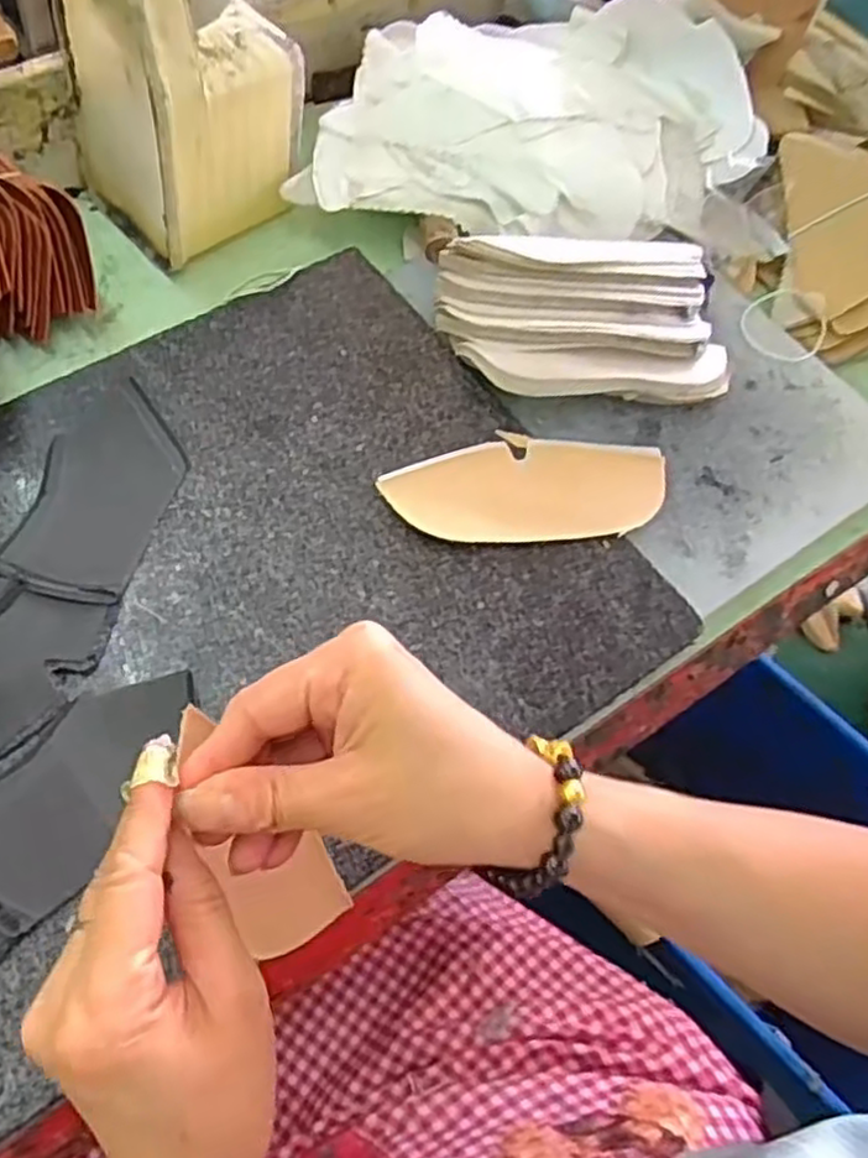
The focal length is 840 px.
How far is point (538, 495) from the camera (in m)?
0.476
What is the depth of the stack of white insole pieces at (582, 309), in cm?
51.6
